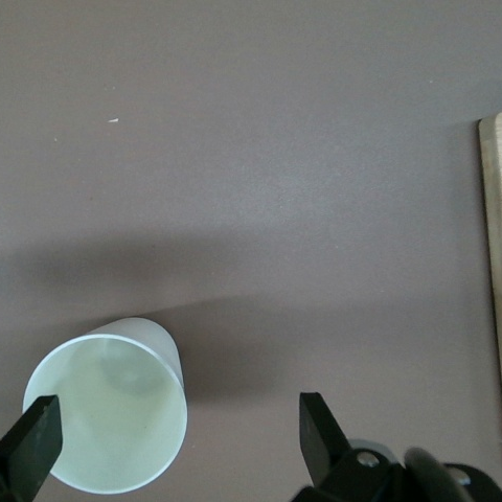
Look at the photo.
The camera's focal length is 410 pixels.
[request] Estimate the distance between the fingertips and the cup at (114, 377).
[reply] approx 114 millimeters
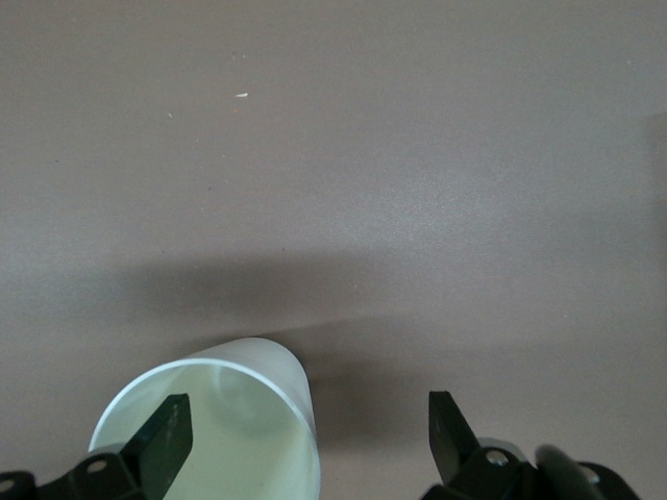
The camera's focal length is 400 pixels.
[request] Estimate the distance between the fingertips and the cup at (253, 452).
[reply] approx 66 millimeters
